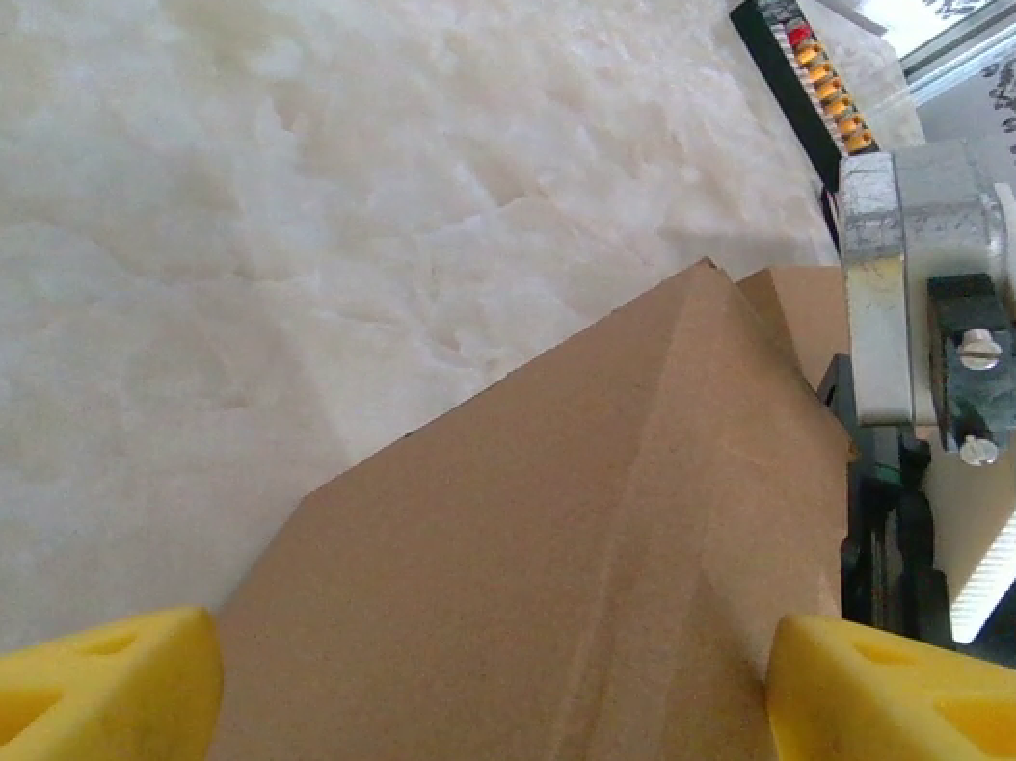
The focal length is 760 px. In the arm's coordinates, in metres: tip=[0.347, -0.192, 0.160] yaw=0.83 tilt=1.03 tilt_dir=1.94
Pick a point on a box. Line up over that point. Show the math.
Box: at (508, 627)
Where the gripper would land: (494, 650)
Offset right in the picture ≈ 0.003 m
Offset up in the picture ≈ 0.003 m
Picture right, in the arm's axes = (cos(yaw), sin(yaw)) = (cos(0.83), sin(0.83)) = (0.675, 0.738)
Picture up, in the arm's axes = (-sin(yaw), cos(yaw)) = (-0.738, 0.675)
Move = offset right × picture right + offset up × picture up = 0.003 × (0.675, 0.738) + 0.003 × (-0.738, 0.675) = (0.000, 0.004) m
New position = tip + move = (0.347, -0.192) + (0.000, 0.004) = (0.347, -0.188) m
Length of the move = √(0.000² + 0.004²) = 0.004 m
Lined up already (within 0.02 m)? 0.004 < 0.02, so yes
